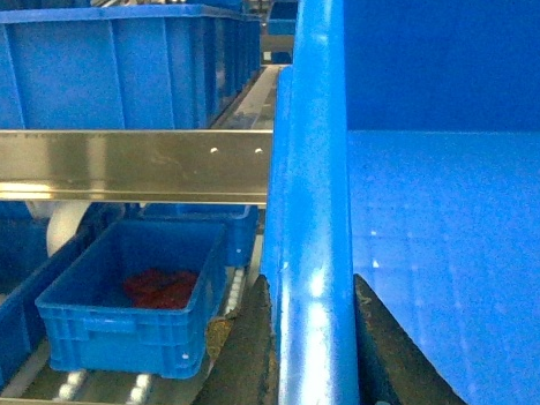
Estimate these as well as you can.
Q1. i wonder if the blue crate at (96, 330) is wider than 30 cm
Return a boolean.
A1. True

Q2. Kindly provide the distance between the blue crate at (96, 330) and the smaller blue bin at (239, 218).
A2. 45.2 cm

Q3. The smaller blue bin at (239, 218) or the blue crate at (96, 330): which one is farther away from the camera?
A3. The smaller blue bin

